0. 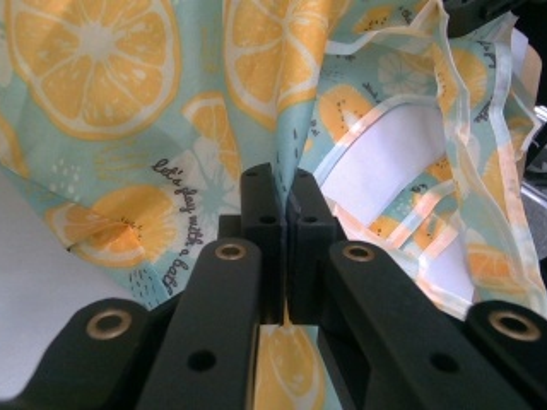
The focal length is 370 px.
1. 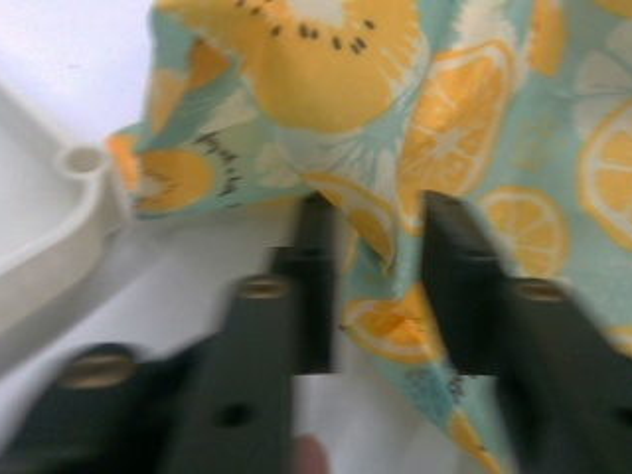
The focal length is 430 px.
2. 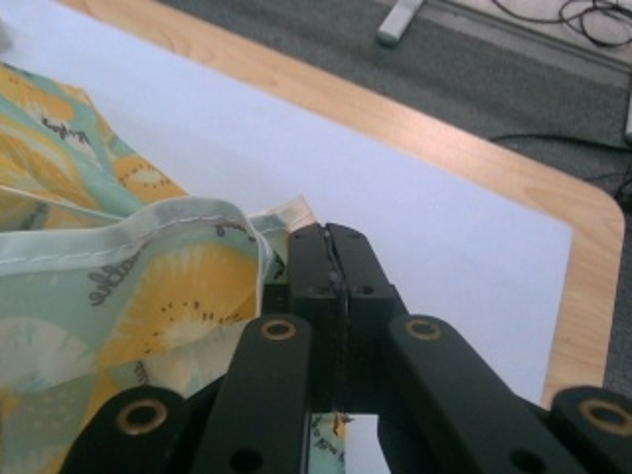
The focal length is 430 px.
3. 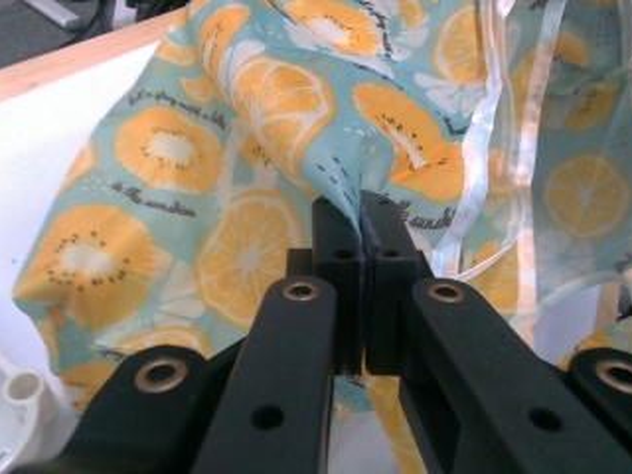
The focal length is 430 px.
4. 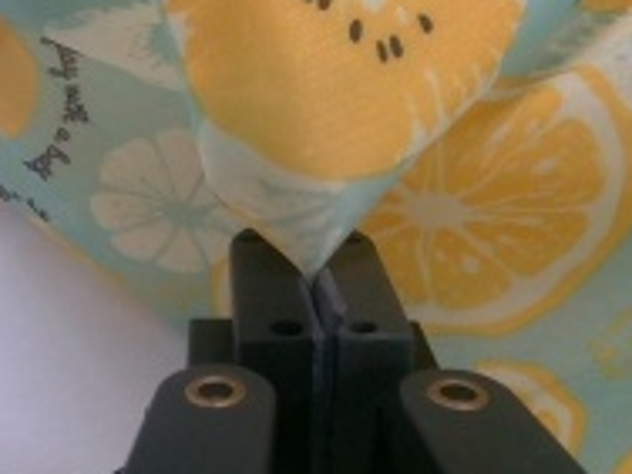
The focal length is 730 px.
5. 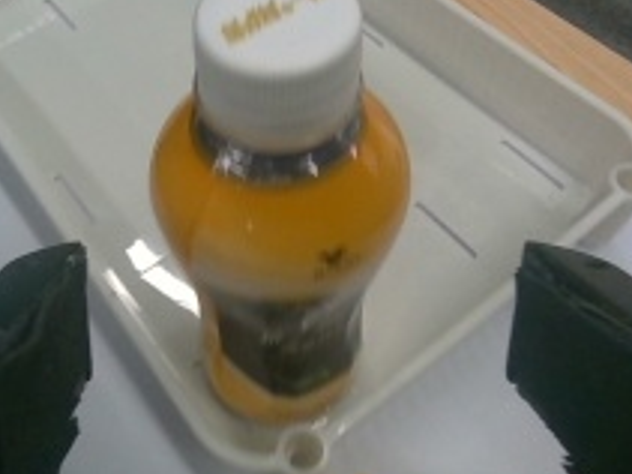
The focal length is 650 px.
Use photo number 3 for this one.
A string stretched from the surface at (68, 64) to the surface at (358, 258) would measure 45.1 cm.
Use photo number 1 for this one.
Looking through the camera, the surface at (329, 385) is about 17.5 cm away.
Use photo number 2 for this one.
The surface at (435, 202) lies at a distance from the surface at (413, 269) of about 5.1 cm.
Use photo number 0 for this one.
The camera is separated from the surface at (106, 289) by 14.3 cm.
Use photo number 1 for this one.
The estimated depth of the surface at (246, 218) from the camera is 20.9 cm.
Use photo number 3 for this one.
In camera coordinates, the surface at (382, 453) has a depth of 25.8 cm.
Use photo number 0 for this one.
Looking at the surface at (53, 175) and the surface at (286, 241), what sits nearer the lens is the surface at (286, 241).
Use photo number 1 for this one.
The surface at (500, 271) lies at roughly 8.0 cm from the camera.
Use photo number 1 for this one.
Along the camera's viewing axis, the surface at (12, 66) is 22.6 cm out.
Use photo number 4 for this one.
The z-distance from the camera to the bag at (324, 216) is 10.0 cm.
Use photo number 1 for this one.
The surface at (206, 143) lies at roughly 14.4 cm from the camera.
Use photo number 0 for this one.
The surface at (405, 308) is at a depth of 6.2 cm.
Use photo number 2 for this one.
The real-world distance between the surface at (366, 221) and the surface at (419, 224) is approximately 3.3 cm.
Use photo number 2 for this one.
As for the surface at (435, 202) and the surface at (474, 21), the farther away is the surface at (474, 21).
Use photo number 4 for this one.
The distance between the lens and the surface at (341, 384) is 8.6 cm.
